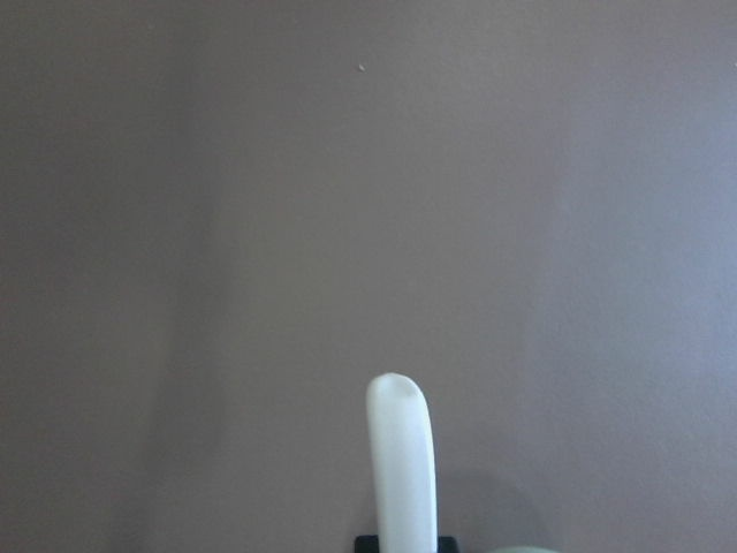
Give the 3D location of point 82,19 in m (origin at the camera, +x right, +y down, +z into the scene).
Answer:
(-0.135, -0.122, 0.250)

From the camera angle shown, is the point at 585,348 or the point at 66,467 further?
the point at 585,348

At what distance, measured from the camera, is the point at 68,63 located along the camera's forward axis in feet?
0.81

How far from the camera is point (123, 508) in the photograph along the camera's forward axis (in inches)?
10.01

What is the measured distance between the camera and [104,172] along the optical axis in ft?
0.83

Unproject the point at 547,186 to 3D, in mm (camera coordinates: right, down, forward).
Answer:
(111, -58, 332)

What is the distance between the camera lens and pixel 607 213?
34.6 centimetres

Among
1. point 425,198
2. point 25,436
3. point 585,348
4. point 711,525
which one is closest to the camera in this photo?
point 25,436

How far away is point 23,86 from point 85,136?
33 mm

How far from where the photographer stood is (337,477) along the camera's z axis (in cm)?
28.6

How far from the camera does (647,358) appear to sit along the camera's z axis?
35.3 centimetres

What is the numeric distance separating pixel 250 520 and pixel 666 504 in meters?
0.27

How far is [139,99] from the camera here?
258mm

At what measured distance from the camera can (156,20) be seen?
0.26m

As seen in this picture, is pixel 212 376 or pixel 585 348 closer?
pixel 212 376

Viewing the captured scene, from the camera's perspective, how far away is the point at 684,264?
0.36m

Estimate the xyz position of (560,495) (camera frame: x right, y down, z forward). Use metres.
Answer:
(0.117, 0.133, 0.329)

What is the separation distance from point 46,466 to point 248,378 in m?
0.10

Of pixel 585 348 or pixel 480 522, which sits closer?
pixel 480 522

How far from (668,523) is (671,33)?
0.33 metres

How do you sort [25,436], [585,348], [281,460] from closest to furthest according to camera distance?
[25,436], [281,460], [585,348]

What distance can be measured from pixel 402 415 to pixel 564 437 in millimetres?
225

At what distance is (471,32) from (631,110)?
4.86 inches
